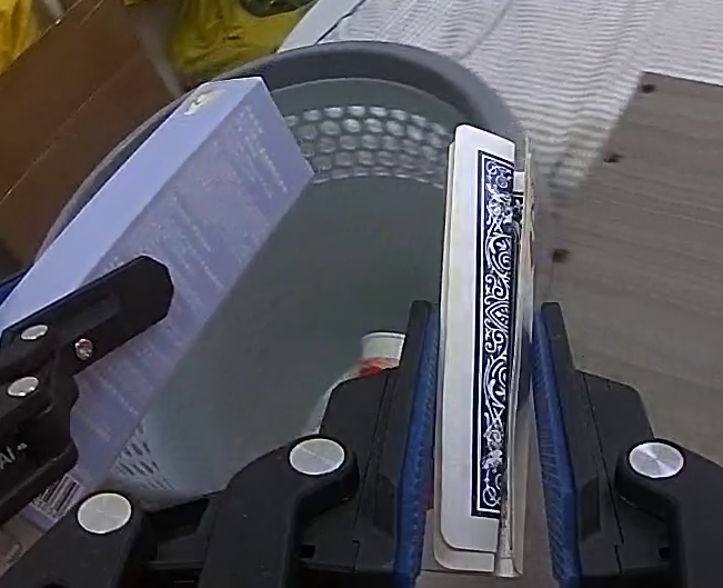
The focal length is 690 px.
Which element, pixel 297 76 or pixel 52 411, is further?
pixel 297 76

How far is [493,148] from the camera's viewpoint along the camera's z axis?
0.14 metres

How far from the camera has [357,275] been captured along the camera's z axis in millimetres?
471

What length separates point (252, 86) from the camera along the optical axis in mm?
207

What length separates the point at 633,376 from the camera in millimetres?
225

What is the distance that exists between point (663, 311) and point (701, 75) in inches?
10.52

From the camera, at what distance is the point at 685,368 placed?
218mm

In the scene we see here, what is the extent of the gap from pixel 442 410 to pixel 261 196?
0.13m

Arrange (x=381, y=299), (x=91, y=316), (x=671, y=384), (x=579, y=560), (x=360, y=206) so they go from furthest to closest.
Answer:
(x=381, y=299) > (x=360, y=206) > (x=671, y=384) > (x=91, y=316) > (x=579, y=560)

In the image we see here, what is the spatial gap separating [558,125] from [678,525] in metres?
0.41

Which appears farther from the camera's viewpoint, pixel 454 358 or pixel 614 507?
pixel 454 358

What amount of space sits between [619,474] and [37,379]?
11.4 cm

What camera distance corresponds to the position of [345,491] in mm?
80

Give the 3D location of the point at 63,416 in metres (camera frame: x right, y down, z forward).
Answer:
(-0.062, 0.027, 0.130)

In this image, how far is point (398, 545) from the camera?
7.3 centimetres

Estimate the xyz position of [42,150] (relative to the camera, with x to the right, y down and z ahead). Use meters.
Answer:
(-0.498, -0.196, 0.956)

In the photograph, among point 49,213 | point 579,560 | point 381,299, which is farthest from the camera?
point 49,213

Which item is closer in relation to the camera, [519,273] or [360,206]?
[519,273]

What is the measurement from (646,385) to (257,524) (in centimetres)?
18.4

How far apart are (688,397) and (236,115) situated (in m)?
0.17

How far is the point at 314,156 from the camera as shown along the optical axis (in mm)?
416

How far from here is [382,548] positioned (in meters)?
0.07

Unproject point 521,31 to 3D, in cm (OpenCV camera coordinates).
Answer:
(12.6, -20.9, 50.7)
